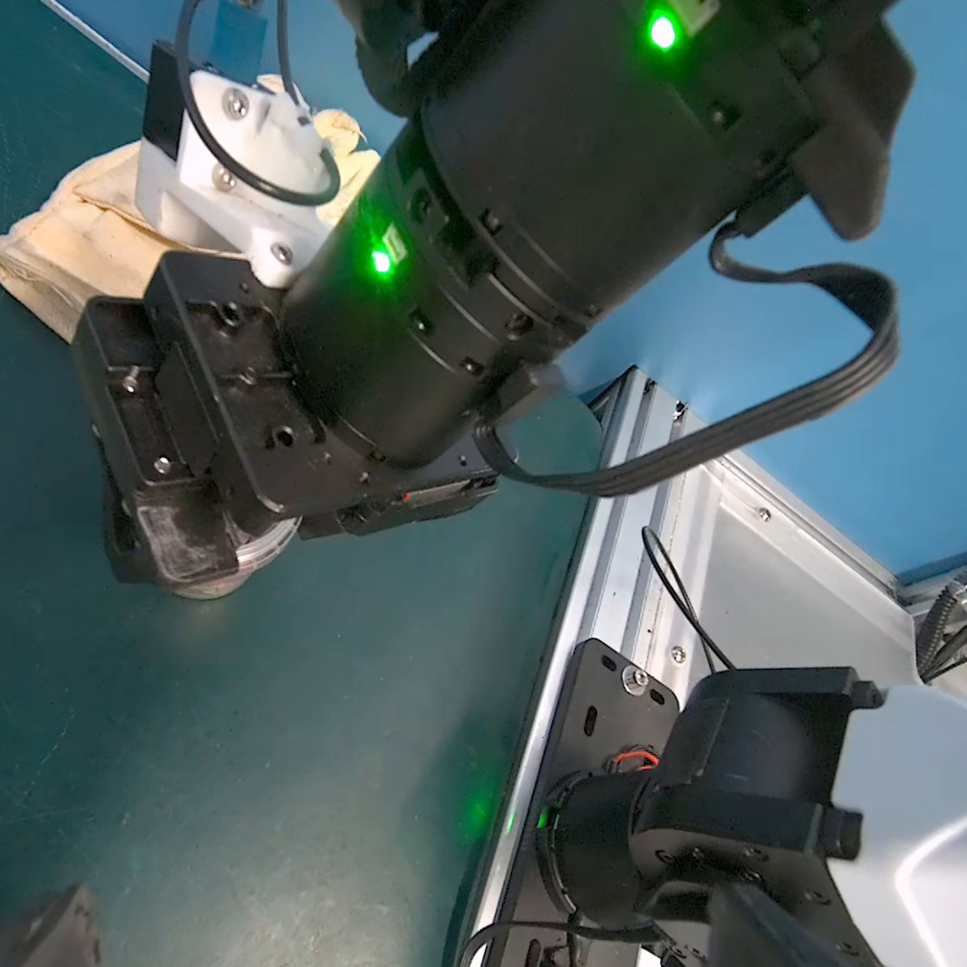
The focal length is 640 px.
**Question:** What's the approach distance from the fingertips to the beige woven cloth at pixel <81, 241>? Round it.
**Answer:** Around 27 cm

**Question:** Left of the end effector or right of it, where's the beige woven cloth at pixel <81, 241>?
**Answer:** Left

